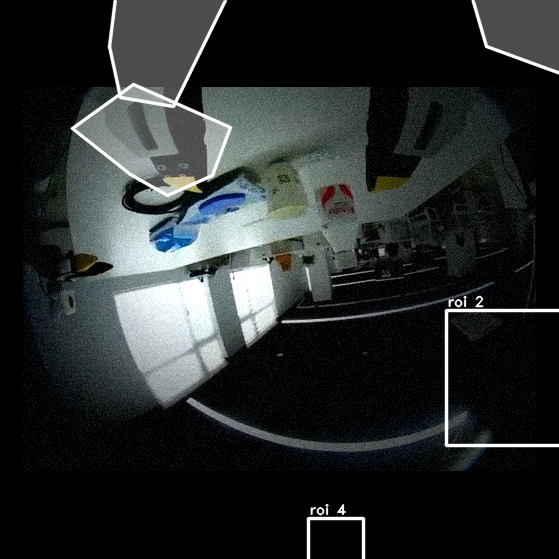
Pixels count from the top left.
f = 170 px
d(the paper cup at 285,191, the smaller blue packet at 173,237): 0.30 meters
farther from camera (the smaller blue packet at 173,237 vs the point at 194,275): the point at 194,275
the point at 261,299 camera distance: 4.72 meters
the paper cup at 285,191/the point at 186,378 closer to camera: the paper cup at 285,191
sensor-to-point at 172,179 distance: 0.07 meters
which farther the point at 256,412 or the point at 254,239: the point at 256,412
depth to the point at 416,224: 2.19 meters
